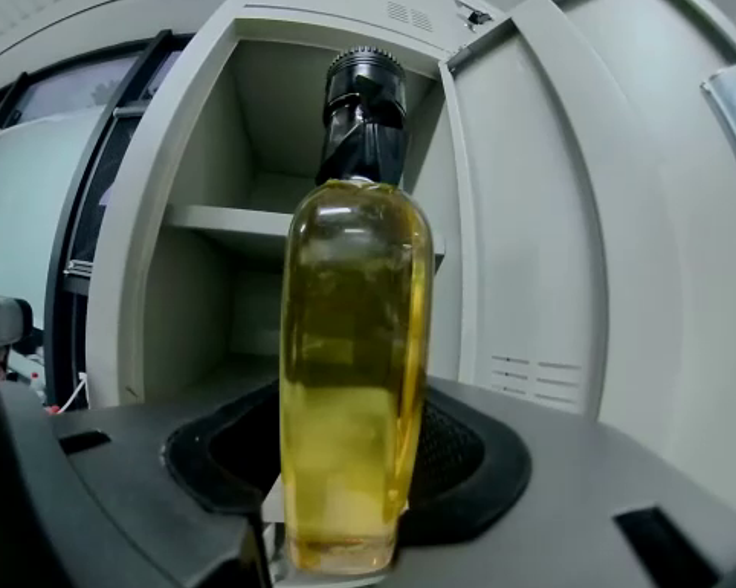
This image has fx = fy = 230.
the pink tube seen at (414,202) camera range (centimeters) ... Not in this picture
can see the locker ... Yes
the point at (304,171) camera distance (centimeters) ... 49.6
